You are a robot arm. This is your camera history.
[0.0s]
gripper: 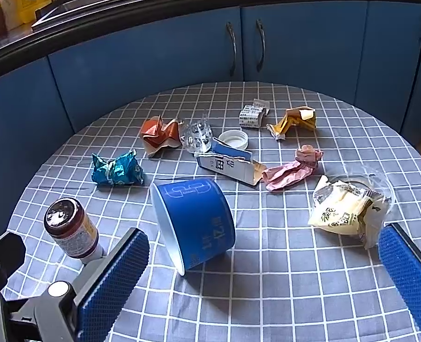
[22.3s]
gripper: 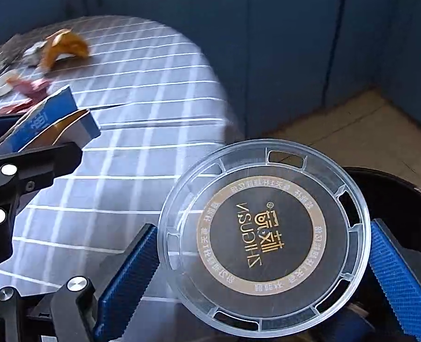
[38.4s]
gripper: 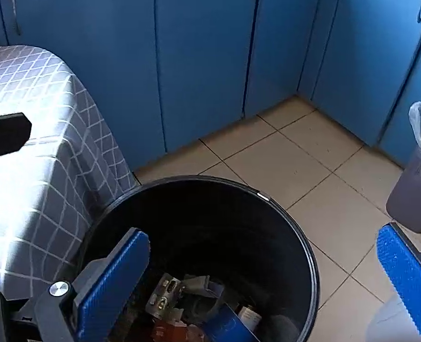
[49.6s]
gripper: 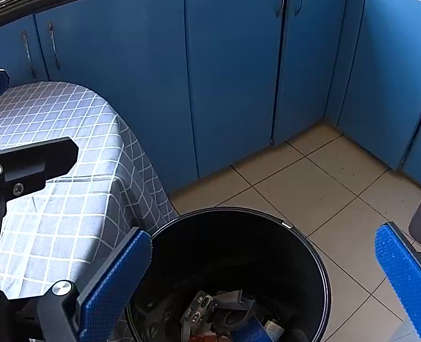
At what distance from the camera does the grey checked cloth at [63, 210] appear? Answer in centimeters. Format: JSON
{"answer_cm": 27.7}
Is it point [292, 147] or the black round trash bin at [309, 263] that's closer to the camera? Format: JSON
{"answer": "black round trash bin at [309, 263]"}
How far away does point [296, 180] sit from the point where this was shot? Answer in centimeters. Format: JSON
{"answer_cm": 111.4}
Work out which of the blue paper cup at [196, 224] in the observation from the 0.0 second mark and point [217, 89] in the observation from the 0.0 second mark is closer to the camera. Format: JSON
{"answer": "blue paper cup at [196, 224] in the observation from the 0.0 second mark"}
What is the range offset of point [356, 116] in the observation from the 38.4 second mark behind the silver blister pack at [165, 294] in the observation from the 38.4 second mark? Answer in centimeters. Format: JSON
{"answer_cm": 65.3}
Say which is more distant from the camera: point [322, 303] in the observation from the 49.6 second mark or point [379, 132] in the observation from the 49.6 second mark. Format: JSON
{"answer": "point [379, 132] in the observation from the 49.6 second mark"}
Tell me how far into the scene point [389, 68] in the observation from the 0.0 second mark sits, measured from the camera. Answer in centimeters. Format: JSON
{"answer_cm": 75.0}
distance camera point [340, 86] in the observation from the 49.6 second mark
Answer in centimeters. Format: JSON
{"answer_cm": 114.9}
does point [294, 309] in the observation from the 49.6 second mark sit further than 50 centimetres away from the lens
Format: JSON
{"answer": false}
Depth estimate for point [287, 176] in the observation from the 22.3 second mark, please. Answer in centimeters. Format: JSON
{"answer_cm": 13.2}
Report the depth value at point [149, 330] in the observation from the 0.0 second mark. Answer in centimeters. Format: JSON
{"answer_cm": 22.2}
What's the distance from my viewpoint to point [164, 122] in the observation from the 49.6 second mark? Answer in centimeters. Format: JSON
{"answer_cm": 84.5}
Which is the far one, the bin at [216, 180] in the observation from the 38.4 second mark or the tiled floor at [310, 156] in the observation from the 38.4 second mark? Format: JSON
{"answer": "tiled floor"}
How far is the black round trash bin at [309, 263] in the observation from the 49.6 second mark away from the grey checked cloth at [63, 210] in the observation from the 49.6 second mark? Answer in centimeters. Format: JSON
{"answer_cm": 28.1}
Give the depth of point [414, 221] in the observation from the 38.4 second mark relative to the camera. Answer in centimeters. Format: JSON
{"answer_cm": 80.0}
